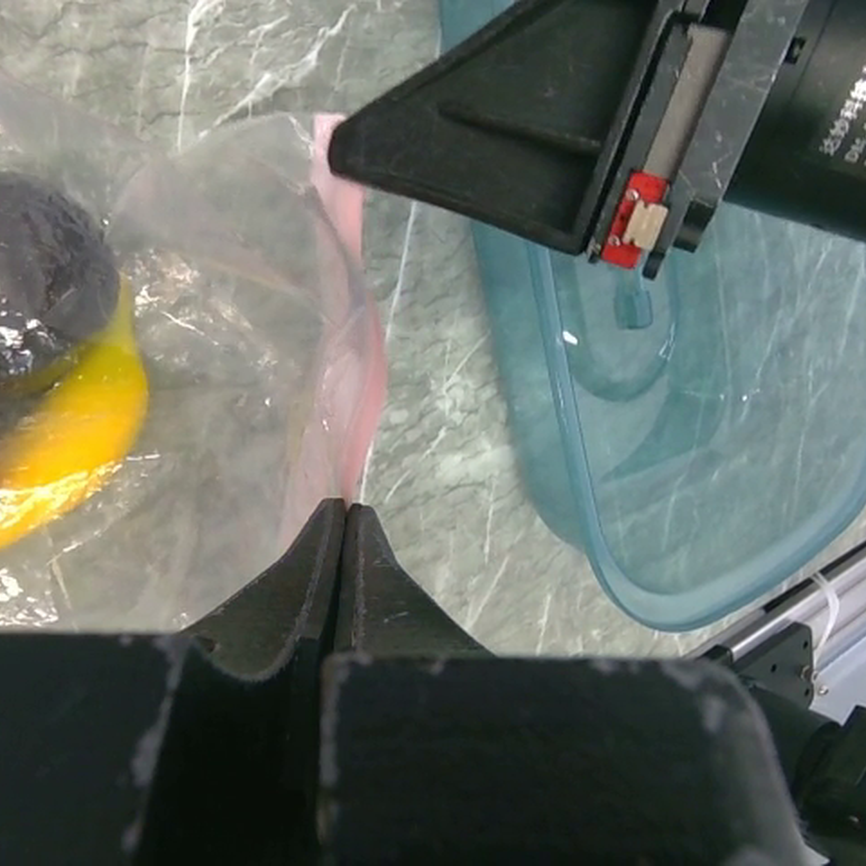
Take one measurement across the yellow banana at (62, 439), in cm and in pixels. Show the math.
Real size: about 3.1 cm
Endpoints: (31, 416), (110, 474)
Size in the image = sqrt((110 - 31)^2 + (474 - 416)^2) = 98 px
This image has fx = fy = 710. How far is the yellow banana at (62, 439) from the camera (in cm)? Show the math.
Distance = focal length * real size / size in the image = 710 * 3.1 / 98 = 22.5 cm
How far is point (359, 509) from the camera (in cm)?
13.9
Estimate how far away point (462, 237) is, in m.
0.328
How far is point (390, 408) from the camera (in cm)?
31.9
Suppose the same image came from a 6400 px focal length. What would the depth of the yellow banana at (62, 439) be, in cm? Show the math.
Distance = focal length * real size / size in the image = 6400 * 3.1 / 98 = 202.4 cm
